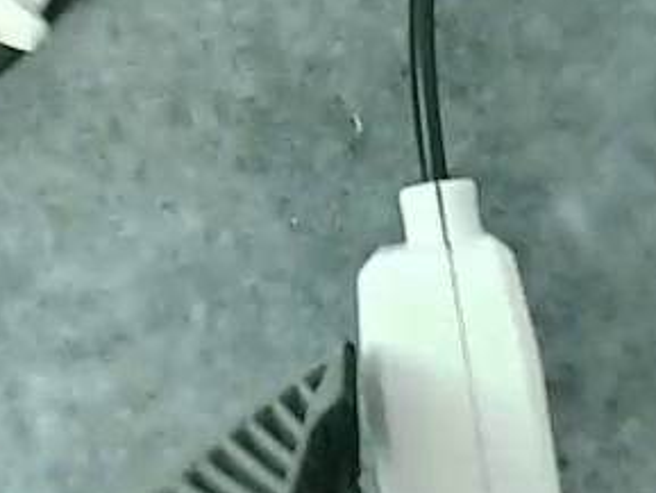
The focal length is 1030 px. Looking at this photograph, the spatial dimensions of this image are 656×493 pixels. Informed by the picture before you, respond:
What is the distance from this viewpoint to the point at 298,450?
100mm

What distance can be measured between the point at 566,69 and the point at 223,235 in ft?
0.161

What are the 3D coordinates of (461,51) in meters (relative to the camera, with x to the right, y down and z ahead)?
(0.017, -0.025, 0.130)

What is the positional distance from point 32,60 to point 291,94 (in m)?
0.032

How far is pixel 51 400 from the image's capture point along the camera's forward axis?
0.137m

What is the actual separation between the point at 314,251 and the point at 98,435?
0.117 ft

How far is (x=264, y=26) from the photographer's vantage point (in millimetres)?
131

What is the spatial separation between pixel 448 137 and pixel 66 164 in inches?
1.89

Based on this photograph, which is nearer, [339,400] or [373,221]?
[339,400]

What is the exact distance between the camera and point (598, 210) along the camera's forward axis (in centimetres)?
13.2

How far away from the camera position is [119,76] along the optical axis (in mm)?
132

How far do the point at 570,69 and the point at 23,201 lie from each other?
0.071 m

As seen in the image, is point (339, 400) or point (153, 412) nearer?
point (339, 400)

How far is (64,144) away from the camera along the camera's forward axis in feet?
0.438

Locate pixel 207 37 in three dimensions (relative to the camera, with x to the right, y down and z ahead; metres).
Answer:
(-0.015, -0.026, 0.131)

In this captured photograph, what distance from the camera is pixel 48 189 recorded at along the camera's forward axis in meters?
0.134

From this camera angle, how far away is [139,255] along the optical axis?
0.135m

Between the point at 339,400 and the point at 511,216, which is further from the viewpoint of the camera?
the point at 511,216

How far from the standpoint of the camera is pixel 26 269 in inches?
5.34

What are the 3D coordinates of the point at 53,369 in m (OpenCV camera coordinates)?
(-0.034, 0.015, 0.137)

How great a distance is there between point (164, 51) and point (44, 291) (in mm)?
34
